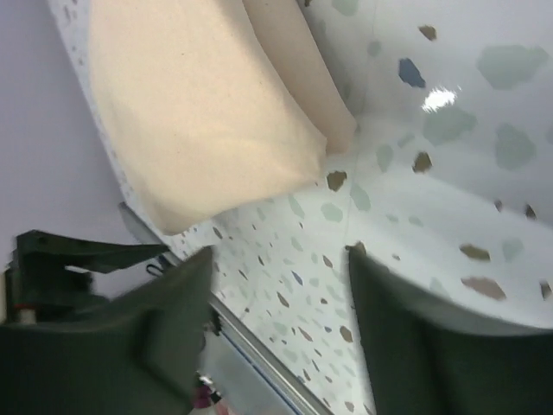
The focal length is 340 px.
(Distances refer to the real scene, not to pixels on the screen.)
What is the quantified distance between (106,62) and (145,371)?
0.270 metres

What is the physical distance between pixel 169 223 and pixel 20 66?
17.66 inches

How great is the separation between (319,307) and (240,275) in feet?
0.458

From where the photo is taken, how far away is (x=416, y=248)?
7.67 inches

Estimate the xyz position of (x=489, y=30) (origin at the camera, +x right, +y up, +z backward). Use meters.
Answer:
(0.075, 0.067, -0.123)

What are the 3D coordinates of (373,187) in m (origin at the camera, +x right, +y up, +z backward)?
(0.052, 0.015, -0.198)

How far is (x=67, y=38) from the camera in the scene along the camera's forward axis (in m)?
0.506

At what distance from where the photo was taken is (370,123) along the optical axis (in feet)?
0.589

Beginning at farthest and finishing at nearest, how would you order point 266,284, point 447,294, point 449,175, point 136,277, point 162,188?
point 136,277
point 266,284
point 162,188
point 447,294
point 449,175

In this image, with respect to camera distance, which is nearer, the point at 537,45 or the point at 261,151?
the point at 537,45

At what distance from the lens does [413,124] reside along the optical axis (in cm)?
16.1

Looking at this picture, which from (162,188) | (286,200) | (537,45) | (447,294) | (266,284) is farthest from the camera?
(266,284)

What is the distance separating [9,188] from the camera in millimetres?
614

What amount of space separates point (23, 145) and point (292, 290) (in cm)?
57.4

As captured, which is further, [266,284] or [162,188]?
[266,284]

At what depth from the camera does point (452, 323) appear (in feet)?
0.227

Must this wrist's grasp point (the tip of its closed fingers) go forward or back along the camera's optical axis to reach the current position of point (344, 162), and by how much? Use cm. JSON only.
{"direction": "forward", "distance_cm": 5.7}

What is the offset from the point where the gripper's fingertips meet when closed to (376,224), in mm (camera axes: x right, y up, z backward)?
(59, 11, -61)

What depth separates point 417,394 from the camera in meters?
0.074

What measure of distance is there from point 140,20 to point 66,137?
549mm

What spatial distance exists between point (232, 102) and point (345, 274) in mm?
154

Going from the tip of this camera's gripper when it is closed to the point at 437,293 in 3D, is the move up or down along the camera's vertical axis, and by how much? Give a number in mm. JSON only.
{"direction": "down", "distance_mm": 30}

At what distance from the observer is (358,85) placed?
174 millimetres

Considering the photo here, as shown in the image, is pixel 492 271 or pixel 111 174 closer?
pixel 492 271

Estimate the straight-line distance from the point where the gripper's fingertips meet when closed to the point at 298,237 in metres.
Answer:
0.134

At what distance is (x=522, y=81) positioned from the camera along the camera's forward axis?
122 mm

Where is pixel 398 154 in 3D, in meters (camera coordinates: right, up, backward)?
(0.060, 0.030, -0.175)
